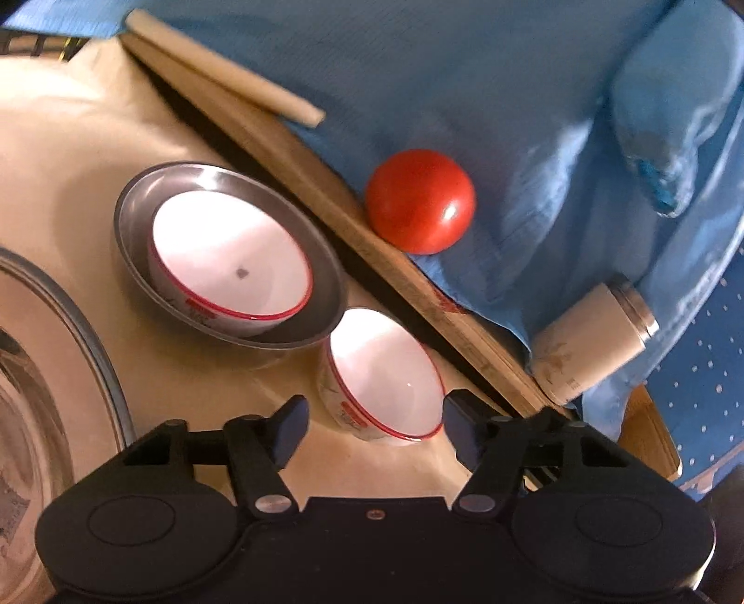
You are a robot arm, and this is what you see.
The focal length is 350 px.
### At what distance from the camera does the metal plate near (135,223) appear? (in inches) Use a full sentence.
Measured from the camera, the metal plate near (135,223) is 4.8in away.

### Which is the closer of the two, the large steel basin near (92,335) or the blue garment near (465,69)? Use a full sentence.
Weighing the large steel basin near (92,335) against the blue garment near (465,69) for camera distance, the nearer is the large steel basin.

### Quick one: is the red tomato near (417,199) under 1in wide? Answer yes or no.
No.

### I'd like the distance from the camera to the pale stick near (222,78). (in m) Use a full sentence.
The range from the camera to the pale stick near (222,78) is 0.202m.

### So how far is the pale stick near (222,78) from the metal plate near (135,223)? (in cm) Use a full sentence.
The Euclidean distance from the pale stick near (222,78) to the metal plate near (135,223) measures 16.6cm.

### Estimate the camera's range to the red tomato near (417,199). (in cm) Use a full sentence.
In this image, the depth of the red tomato near (417,199) is roughly 19.2cm.

